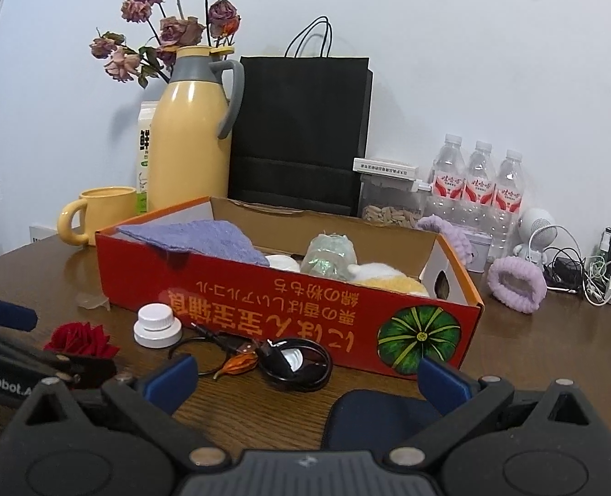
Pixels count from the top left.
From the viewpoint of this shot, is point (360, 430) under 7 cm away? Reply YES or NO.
NO
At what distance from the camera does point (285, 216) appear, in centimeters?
about 46.6 cm
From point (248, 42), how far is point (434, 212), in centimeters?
about 54.7 cm
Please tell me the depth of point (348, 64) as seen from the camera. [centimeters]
about 51.9 cm
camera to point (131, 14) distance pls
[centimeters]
about 50.9 cm
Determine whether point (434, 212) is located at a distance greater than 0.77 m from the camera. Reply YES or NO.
NO
